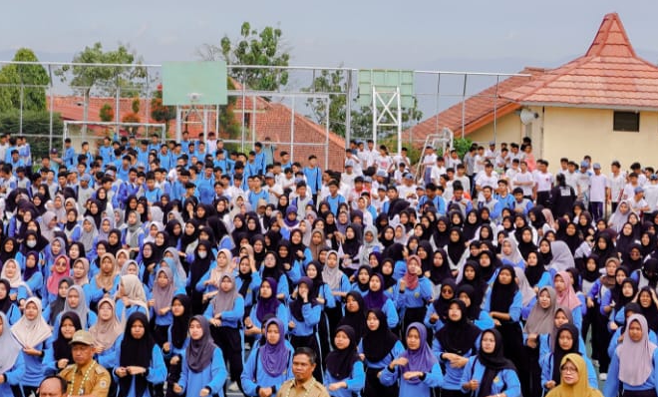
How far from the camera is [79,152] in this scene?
22.4 m

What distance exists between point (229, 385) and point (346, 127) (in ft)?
33.4

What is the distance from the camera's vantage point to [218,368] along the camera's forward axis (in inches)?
377

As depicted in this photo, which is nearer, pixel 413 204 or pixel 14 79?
pixel 413 204

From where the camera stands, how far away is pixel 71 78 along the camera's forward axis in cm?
2449

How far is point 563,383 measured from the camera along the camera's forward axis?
336 inches

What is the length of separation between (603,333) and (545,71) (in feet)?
51.9

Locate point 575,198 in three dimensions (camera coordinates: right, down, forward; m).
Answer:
(3.96, -0.02, 20.41)

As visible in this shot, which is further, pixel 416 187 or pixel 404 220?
pixel 416 187

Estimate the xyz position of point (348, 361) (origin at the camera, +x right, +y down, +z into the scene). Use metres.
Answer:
(0.14, 1.28, 9.61)

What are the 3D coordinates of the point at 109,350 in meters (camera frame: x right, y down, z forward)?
(-1.86, 1.29, 10.09)

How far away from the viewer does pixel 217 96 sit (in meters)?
23.4

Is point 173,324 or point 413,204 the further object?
point 413,204

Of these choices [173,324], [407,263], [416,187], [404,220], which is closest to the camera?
[173,324]

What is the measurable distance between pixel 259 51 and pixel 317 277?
935 inches

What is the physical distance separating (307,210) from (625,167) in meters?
10.7

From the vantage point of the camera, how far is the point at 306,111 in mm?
24365

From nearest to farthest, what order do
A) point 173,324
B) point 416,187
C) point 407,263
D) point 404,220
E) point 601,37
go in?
point 173,324 → point 407,263 → point 404,220 → point 416,187 → point 601,37

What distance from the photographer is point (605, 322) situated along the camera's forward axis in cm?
1314

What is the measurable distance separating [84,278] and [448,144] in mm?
15863

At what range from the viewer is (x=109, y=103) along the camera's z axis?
950 inches

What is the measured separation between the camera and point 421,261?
13.2 meters

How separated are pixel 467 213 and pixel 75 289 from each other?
816cm
